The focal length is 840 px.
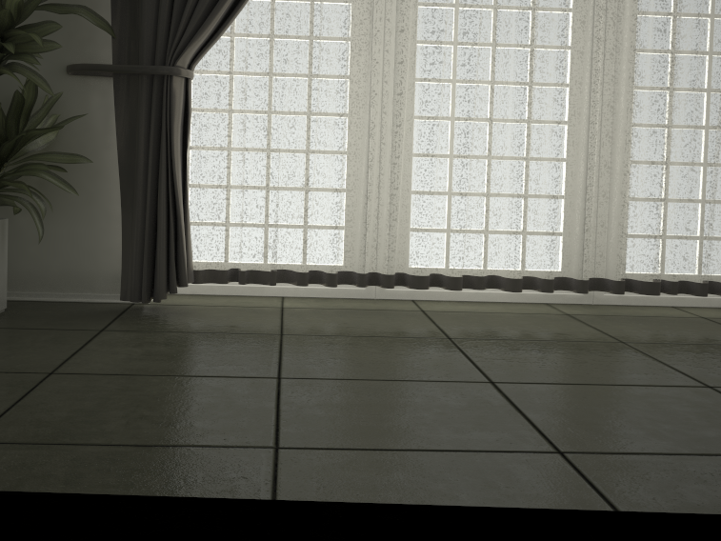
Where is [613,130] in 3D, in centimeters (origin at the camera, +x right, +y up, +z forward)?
(107, 59, 357)

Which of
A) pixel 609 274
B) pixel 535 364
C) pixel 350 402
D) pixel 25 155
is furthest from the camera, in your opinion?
pixel 609 274

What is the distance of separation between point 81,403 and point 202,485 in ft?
2.00

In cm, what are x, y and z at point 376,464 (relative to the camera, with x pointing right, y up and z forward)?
(3, -37, 167)

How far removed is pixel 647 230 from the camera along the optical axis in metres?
3.55

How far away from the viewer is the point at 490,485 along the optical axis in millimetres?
1583

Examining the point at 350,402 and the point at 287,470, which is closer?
the point at 287,470

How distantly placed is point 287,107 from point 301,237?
544 millimetres

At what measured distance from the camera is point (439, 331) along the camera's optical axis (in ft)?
10.1

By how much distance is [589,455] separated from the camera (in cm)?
178

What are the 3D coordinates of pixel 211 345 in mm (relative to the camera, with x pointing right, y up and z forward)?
(-477, -239, 2702)

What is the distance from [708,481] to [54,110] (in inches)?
109

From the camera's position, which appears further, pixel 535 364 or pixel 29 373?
pixel 535 364

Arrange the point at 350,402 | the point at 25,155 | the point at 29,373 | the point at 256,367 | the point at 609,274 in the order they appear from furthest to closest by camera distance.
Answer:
1. the point at 609,274
2. the point at 25,155
3. the point at 256,367
4. the point at 29,373
5. the point at 350,402

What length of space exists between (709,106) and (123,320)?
8.28 feet

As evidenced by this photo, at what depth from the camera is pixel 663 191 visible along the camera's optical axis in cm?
352

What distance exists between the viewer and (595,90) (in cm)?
345

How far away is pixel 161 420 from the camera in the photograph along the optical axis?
6.18ft

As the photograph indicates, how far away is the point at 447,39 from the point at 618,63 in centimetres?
73

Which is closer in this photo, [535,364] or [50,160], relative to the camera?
[535,364]

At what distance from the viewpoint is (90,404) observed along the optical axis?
1985 mm

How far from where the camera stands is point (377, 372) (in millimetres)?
2420

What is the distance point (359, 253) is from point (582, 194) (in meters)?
0.96
